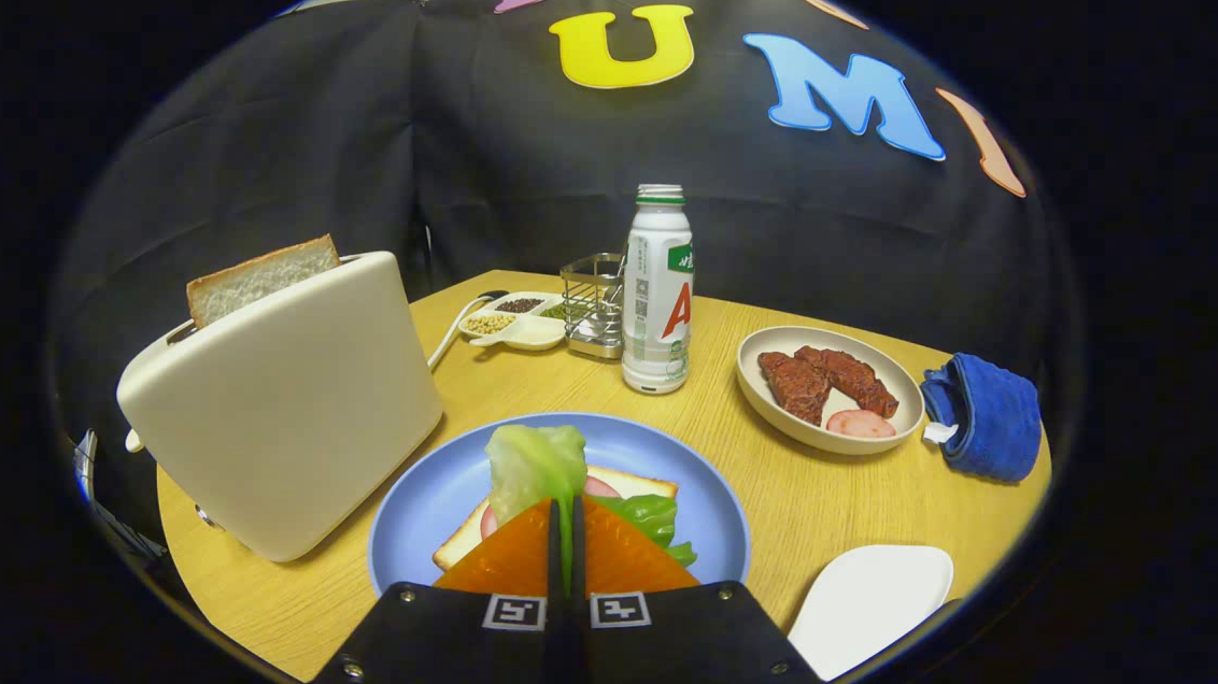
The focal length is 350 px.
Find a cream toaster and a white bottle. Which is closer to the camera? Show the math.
Cream toaster: pixel (296, 394), depth ≈ 15.6 cm
White bottle: pixel (659, 291), depth ≈ 26.7 cm
Compare the depths: 15.6 < 26.7
Closer: cream toaster
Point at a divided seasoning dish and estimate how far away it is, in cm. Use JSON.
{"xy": [518, 322], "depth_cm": 44.7}
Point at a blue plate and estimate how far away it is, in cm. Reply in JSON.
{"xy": [425, 489], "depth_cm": 20.7}
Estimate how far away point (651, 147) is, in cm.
48.0
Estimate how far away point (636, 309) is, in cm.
28.8
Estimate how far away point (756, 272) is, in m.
0.509
